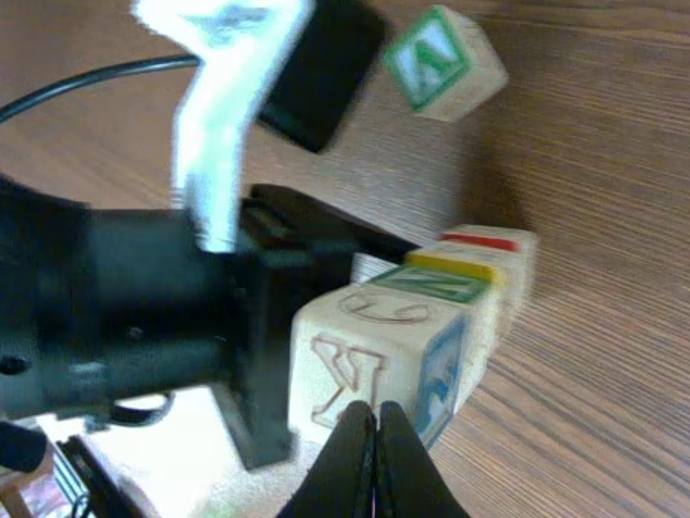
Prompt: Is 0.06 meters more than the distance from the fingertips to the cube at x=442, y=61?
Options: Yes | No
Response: No

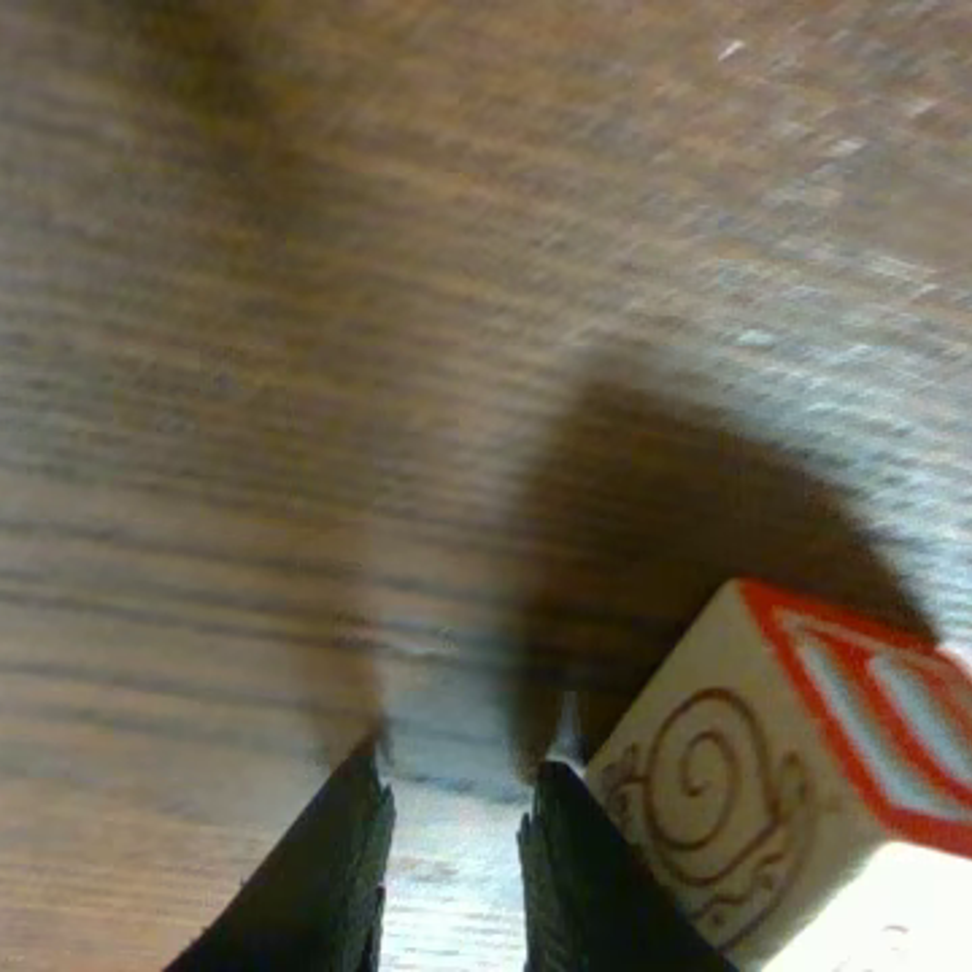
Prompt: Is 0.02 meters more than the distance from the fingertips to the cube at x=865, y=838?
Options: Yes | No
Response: No

